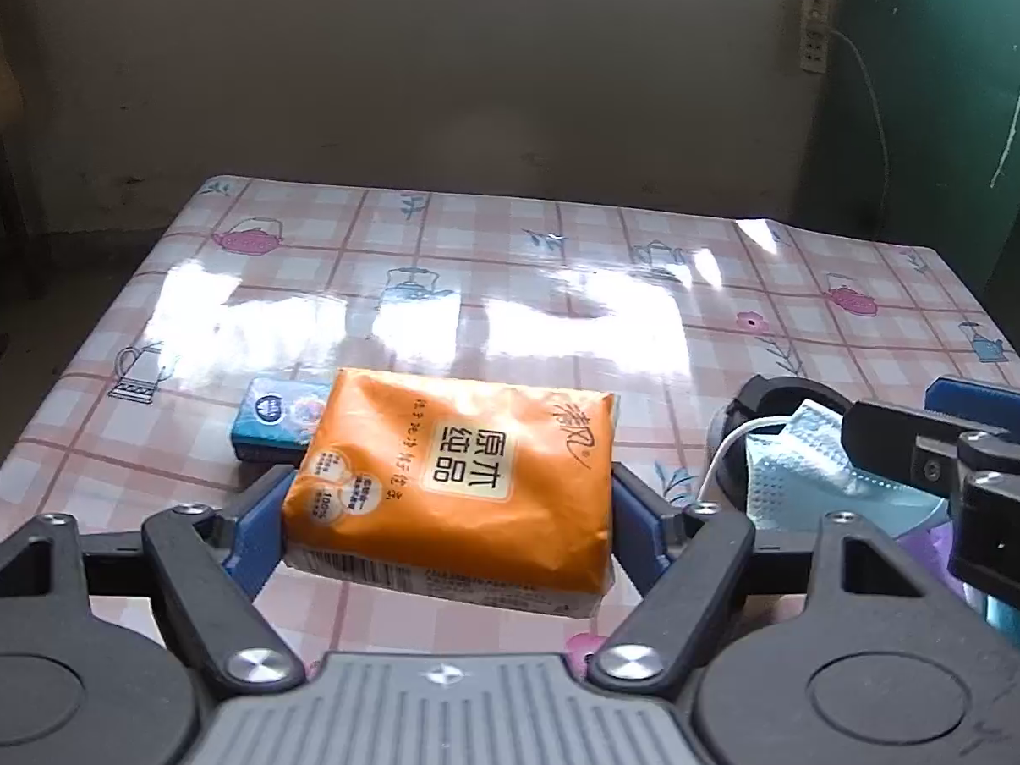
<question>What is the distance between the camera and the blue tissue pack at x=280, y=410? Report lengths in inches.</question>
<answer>14.1in, roughly.</answer>
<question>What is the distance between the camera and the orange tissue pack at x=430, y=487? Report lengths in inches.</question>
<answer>5.0in, roughly.</answer>
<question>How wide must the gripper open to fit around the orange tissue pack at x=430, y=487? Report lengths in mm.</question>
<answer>Roughly 65mm.</answer>
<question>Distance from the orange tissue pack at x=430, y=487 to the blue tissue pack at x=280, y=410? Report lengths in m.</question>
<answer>About 0.251m apart.</answer>
